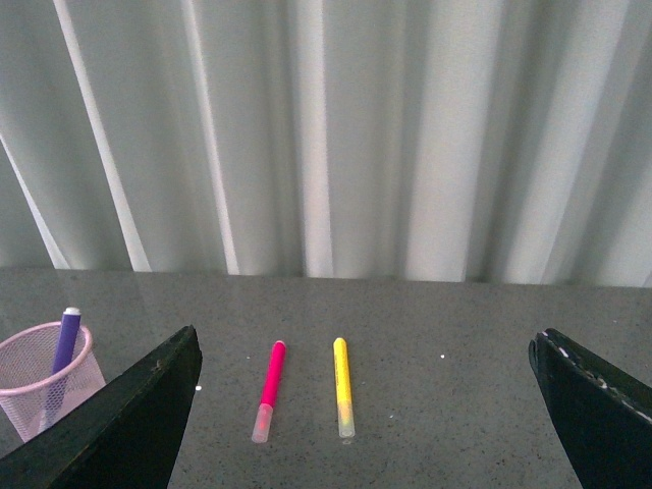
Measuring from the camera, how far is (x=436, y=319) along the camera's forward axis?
0.556 meters

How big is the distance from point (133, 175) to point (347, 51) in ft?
1.142

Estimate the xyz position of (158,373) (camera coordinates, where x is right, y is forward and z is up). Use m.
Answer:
(-0.033, 0.080, -0.024)

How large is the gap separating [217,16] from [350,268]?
1.297 ft

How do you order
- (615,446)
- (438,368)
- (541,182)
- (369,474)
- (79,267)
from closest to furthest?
(615,446) < (369,474) < (438,368) < (541,182) < (79,267)

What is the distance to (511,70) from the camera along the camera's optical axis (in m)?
0.512

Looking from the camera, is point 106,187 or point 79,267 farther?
point 79,267

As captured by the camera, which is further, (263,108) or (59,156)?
(59,156)

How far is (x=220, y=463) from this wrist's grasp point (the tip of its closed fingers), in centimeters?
34.7

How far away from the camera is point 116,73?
0.521 metres

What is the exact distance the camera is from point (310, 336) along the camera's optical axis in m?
0.529

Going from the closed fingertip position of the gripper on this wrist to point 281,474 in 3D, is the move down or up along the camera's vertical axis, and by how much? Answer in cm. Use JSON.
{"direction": "down", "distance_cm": 18.3}

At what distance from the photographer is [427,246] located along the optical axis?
62.3cm

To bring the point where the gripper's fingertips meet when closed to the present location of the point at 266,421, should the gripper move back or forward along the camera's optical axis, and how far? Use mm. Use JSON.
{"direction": "forward", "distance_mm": 307}

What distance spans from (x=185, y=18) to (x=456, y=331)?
20.11 inches

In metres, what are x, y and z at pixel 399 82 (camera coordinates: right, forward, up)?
(0.097, 0.533, 0.221)

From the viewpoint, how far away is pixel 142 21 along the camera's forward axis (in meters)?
0.513

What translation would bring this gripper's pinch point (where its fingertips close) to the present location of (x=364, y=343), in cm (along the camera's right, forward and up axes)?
(4.0, 41.5, -9.7)

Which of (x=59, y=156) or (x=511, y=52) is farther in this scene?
(x=59, y=156)

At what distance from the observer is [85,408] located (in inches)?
2.76

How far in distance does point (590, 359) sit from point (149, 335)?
0.549m

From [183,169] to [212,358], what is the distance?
30.3cm

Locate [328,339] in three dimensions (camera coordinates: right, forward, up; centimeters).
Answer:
(0.3, 52.4, -11.7)

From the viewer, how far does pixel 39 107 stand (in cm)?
56.4

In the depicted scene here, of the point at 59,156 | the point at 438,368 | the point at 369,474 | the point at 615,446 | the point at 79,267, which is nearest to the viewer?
the point at 615,446

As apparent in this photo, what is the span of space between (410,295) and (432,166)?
7.52 inches

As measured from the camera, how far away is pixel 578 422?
8.3 centimetres
